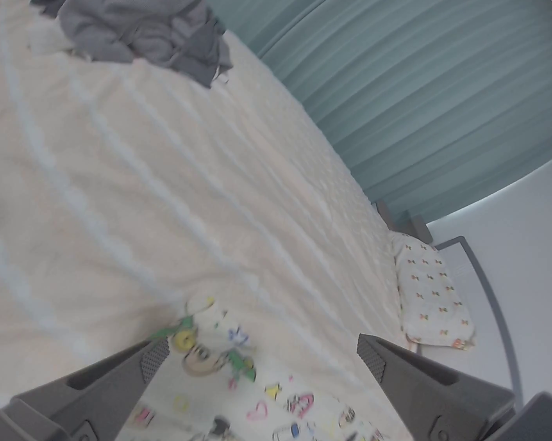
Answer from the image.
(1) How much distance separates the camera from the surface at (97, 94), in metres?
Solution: 0.173 metres
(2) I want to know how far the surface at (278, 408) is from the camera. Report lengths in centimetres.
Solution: 14.7 centimetres
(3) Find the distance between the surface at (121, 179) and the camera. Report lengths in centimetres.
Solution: 16.1 centimetres
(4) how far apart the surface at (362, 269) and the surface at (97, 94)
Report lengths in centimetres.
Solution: 65.1 centimetres
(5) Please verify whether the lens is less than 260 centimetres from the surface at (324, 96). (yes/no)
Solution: yes
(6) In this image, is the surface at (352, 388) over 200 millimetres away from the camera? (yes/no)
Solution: yes
